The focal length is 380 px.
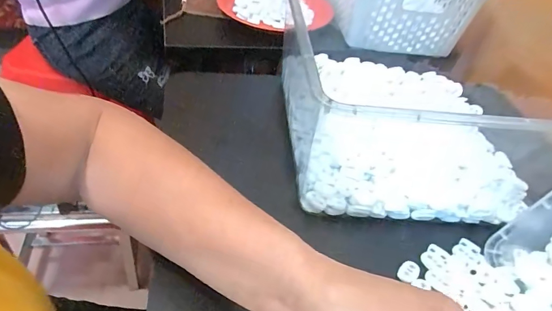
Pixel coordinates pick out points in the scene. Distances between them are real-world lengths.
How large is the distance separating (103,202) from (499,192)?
39.3 centimetres

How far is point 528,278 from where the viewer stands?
0.343 metres

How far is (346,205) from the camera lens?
0.375m

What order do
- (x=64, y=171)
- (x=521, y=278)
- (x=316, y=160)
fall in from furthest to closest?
(x=316, y=160) → (x=521, y=278) → (x=64, y=171)

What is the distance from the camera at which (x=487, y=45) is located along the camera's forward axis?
0.629 meters

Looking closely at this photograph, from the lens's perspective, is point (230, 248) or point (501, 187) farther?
point (501, 187)

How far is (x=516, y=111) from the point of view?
55.7 centimetres

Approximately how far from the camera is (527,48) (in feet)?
1.992

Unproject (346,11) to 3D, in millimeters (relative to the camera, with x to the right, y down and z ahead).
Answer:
(117, -245, 677)

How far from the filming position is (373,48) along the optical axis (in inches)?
25.39

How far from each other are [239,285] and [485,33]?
57.0cm

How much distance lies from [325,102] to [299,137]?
171 millimetres

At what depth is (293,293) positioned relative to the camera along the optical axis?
0.697 feet

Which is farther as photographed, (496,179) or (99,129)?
(496,179)

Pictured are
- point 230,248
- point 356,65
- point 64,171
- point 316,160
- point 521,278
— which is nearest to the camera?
point 230,248

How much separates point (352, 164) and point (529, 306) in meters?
0.184

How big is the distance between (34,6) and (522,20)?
87.0 centimetres

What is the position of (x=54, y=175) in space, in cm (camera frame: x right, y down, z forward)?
(-17.0, 1.6, 27.6)

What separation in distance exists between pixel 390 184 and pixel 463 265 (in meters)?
0.095

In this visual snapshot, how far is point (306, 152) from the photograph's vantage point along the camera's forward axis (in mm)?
417

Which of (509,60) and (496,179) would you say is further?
(509,60)

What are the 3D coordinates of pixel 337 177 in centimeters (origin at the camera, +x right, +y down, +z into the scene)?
(6.1, 2.3, 39.9)

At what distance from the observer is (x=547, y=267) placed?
350mm
